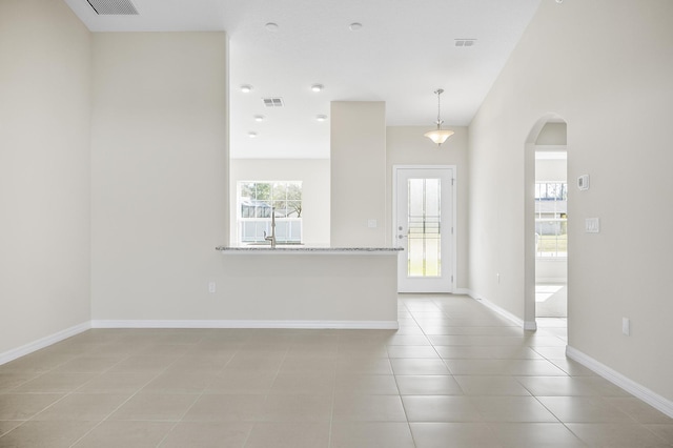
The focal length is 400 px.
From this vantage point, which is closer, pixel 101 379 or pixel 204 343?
pixel 101 379

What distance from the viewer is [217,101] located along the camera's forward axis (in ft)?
14.4

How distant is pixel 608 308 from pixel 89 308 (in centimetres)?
487

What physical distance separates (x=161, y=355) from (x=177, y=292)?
104 cm

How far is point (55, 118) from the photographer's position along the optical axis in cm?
382

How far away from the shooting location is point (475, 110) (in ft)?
20.7

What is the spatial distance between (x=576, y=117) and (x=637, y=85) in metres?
0.75

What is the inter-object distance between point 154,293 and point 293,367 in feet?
6.77

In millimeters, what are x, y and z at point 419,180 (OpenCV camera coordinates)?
(1398, -739, 6828)

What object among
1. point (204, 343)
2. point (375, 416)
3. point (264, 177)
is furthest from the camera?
point (264, 177)

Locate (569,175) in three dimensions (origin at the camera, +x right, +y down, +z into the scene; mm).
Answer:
(2059, -432, 3564)

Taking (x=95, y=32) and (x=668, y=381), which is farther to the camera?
(x=95, y=32)

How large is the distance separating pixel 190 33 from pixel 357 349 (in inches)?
147

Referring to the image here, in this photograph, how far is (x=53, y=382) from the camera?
2.83m

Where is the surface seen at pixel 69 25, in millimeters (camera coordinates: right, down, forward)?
(-2655, -1974, 4016)

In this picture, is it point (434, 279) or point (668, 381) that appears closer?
point (668, 381)

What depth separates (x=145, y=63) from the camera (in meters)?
4.39

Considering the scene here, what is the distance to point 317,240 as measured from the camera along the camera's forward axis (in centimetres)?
962

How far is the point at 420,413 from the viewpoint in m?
2.37

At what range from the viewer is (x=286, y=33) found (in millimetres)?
4391

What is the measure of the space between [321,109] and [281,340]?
376cm

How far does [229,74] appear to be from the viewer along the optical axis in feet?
16.0

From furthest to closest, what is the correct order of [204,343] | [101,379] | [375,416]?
[204,343]
[101,379]
[375,416]
